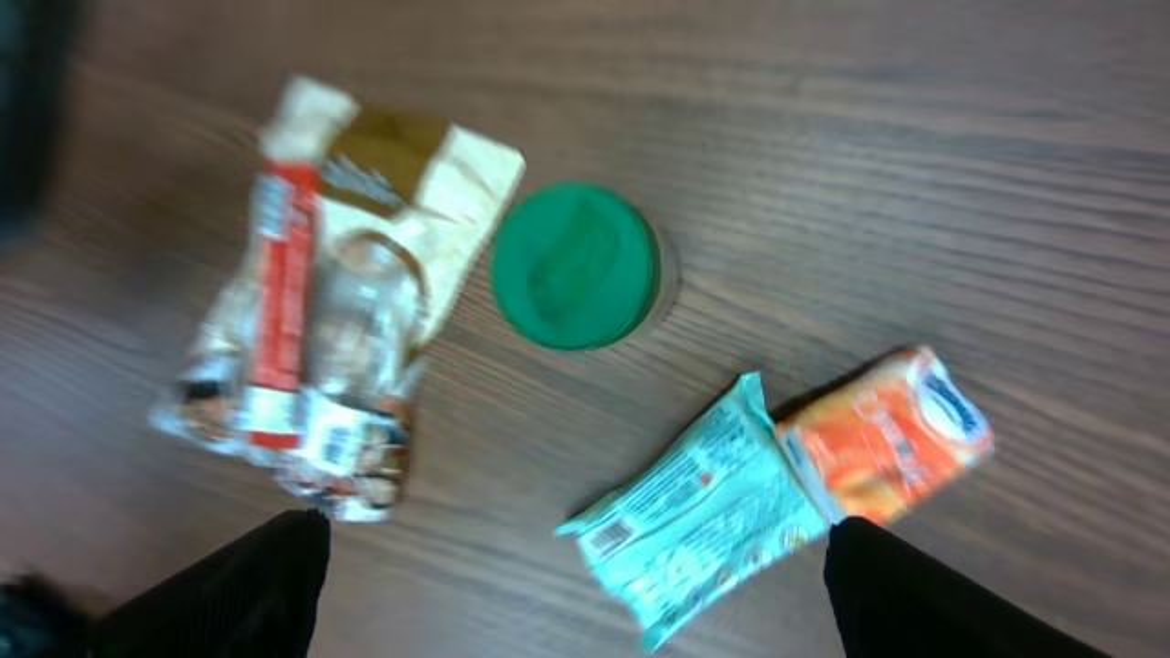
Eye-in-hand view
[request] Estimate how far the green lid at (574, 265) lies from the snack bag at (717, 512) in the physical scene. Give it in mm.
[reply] 139 mm
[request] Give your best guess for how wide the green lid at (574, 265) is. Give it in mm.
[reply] 64 mm
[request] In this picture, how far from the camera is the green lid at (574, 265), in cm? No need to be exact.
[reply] 22 cm
